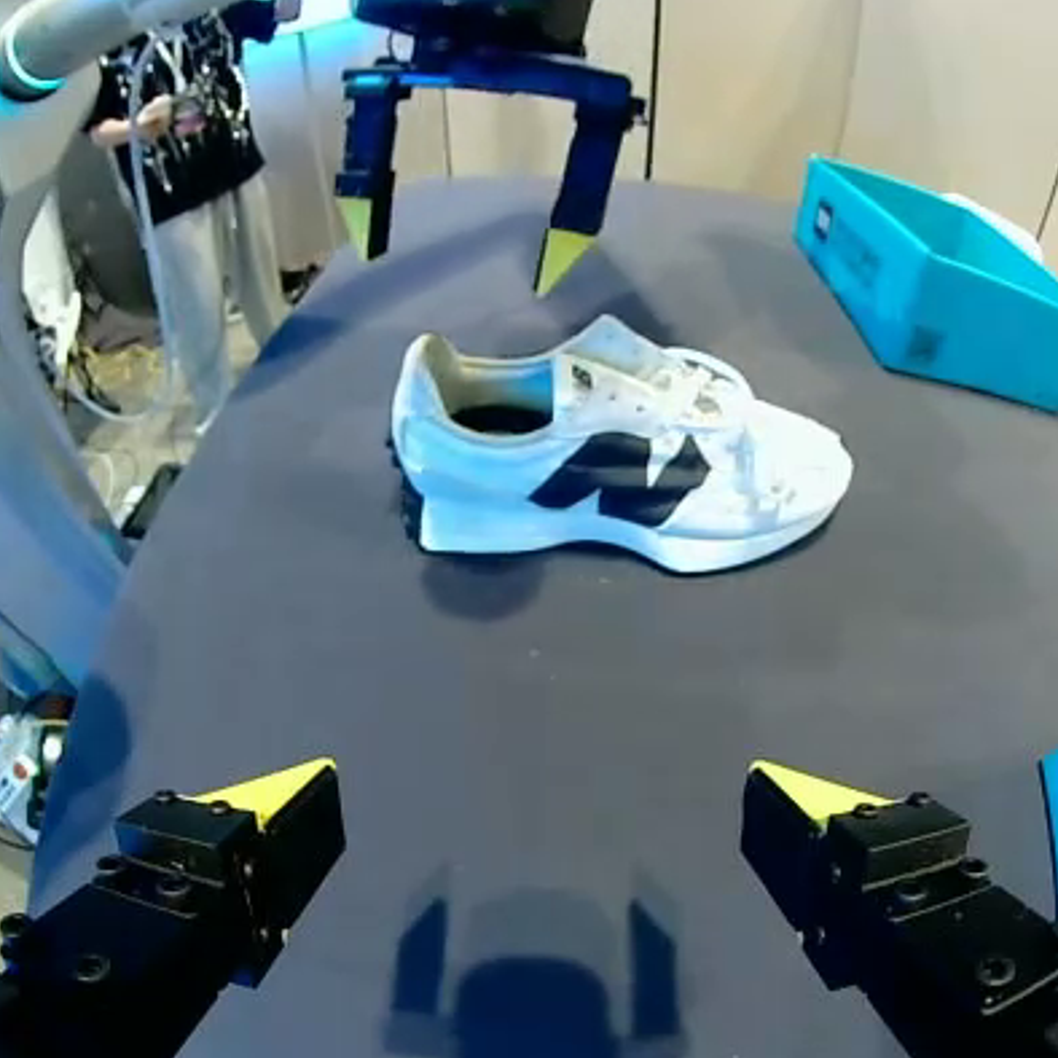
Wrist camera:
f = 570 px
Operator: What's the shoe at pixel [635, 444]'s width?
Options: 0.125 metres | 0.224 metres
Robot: 0.125 metres
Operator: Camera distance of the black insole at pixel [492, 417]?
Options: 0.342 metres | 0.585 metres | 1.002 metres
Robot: 0.342 metres
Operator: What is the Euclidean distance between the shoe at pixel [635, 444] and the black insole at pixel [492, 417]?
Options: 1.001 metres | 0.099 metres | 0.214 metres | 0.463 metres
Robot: 0.099 metres
